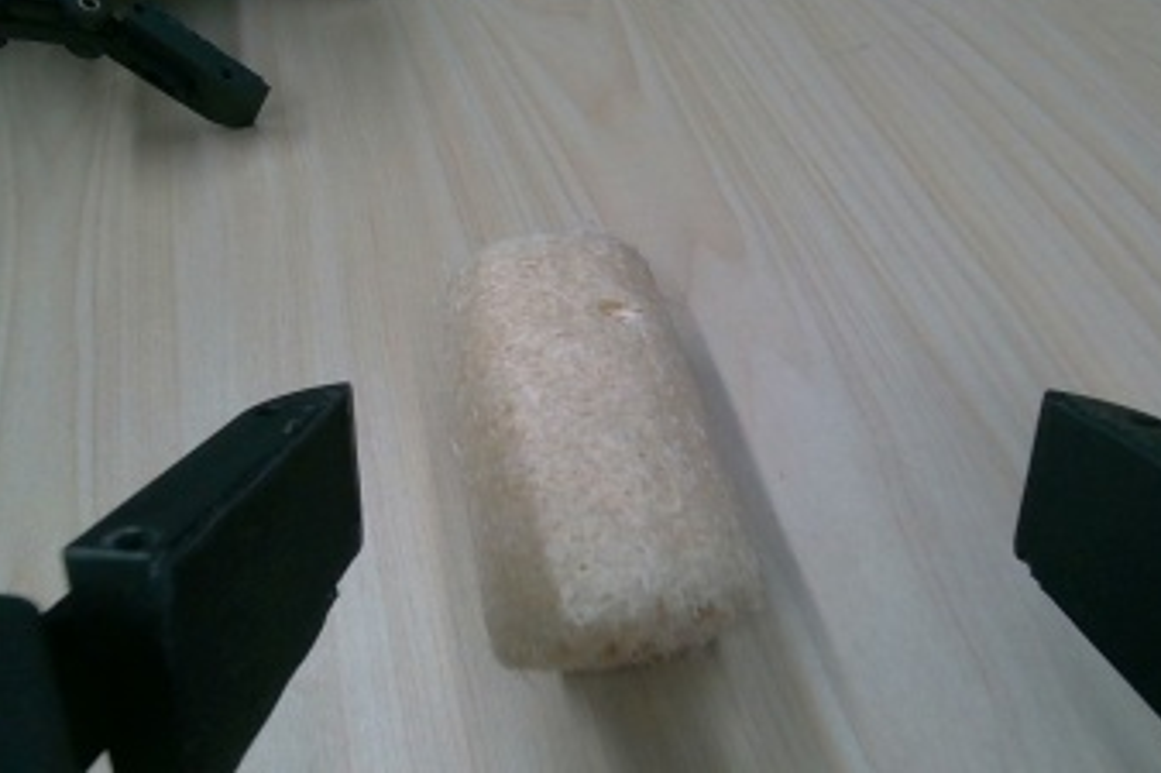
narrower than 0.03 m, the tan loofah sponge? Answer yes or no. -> no
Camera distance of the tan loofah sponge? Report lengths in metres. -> approximately 0.115 m
